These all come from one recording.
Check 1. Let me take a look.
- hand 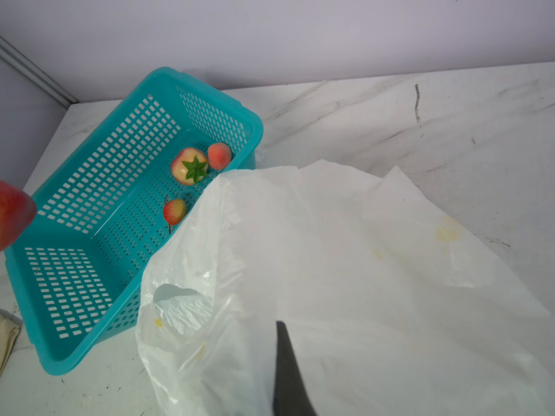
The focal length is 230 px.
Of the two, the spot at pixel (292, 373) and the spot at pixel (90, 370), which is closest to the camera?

the spot at pixel (292, 373)

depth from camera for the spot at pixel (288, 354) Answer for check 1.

75 millimeters

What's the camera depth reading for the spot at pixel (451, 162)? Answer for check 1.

321 millimeters

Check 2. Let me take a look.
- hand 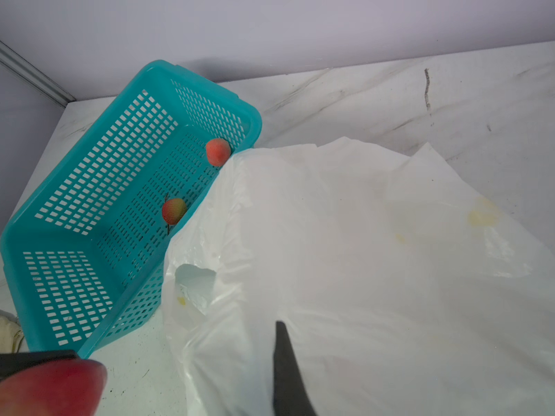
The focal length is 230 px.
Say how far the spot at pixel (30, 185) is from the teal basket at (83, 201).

303 millimeters

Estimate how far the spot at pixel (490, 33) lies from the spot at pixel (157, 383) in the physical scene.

637 millimeters

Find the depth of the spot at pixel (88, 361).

137 millimeters

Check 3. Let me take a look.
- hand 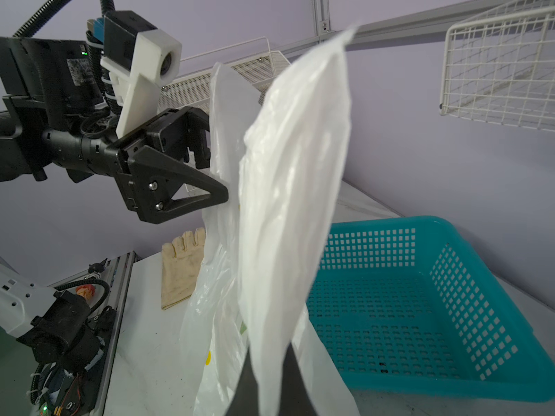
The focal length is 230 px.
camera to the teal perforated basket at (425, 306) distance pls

418 millimeters

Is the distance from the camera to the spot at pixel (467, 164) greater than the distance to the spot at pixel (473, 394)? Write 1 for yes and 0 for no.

1

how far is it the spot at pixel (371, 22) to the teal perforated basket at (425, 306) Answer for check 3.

542 millimeters

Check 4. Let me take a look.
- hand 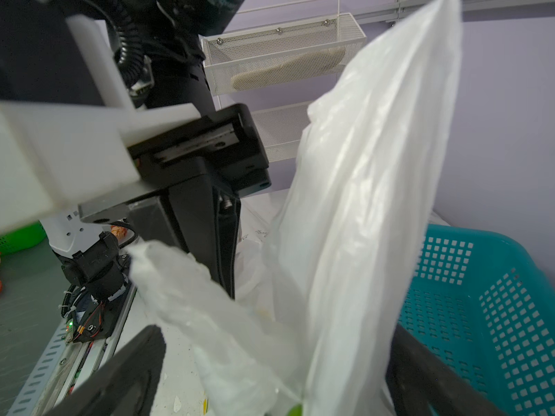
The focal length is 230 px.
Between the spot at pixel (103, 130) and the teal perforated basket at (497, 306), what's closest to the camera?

the spot at pixel (103, 130)

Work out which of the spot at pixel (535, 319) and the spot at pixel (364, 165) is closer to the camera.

the spot at pixel (364, 165)

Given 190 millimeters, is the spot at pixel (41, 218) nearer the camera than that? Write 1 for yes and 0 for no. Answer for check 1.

0

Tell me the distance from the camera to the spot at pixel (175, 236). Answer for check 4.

116 millimeters

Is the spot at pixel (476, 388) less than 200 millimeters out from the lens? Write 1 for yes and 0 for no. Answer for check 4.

0

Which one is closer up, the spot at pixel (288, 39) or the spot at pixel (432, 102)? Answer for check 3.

the spot at pixel (432, 102)

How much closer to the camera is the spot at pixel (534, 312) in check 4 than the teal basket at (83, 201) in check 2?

79 millimeters

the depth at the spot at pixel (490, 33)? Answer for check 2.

333 millimeters

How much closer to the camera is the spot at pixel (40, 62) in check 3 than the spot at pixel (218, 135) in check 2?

207 millimeters

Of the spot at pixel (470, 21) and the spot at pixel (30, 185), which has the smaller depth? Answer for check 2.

the spot at pixel (470, 21)

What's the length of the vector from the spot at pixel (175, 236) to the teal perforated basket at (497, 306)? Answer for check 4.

449 millimeters

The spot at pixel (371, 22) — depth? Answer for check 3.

501 millimeters

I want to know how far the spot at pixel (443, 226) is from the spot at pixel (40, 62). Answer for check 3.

544 millimeters

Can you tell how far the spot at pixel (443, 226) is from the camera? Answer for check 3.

410 millimeters

